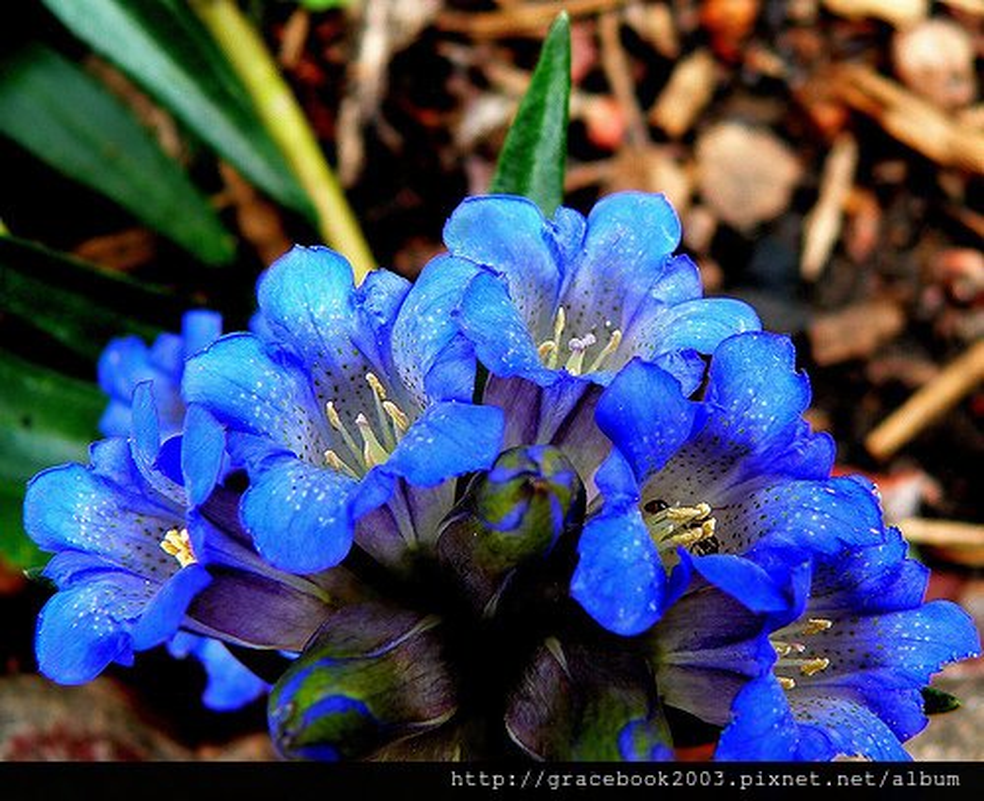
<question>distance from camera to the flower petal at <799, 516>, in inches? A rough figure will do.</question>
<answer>8in</answer>
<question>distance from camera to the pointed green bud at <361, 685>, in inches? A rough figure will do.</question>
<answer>8in</answer>
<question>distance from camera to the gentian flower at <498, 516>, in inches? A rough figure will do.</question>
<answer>8in</answer>
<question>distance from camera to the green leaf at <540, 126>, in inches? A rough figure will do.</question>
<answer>11in</answer>
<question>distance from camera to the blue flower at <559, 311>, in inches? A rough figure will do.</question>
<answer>9in</answer>
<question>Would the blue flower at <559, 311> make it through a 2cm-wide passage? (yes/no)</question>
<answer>No</answer>
